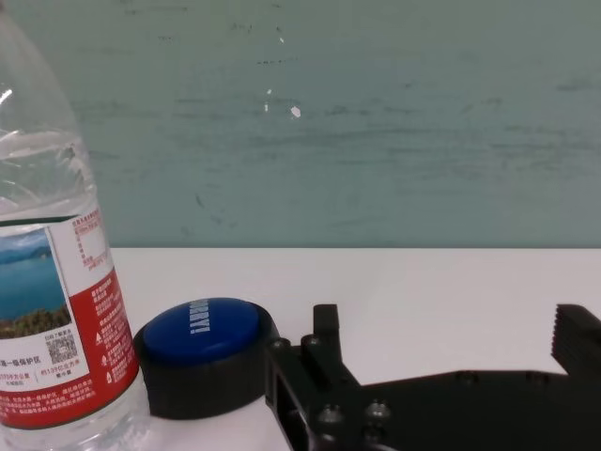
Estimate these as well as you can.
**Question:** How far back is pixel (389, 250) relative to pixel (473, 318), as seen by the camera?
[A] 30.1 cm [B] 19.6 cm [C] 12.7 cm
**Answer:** C

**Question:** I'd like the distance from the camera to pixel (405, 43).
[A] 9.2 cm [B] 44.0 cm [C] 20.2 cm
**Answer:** B

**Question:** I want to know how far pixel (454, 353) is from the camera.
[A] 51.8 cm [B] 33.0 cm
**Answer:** B

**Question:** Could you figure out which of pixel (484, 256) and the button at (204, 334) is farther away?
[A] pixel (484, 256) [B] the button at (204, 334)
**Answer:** A

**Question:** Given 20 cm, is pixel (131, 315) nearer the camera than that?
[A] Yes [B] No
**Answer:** B

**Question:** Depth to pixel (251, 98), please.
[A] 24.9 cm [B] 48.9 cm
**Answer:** B

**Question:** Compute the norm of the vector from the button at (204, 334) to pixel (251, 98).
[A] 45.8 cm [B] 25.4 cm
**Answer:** B

